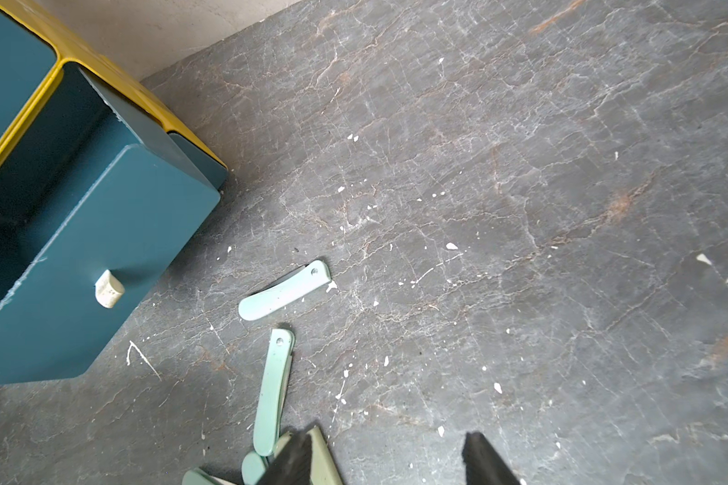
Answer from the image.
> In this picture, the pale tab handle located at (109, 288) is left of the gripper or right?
left
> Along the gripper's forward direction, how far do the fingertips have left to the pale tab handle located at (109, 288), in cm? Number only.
11
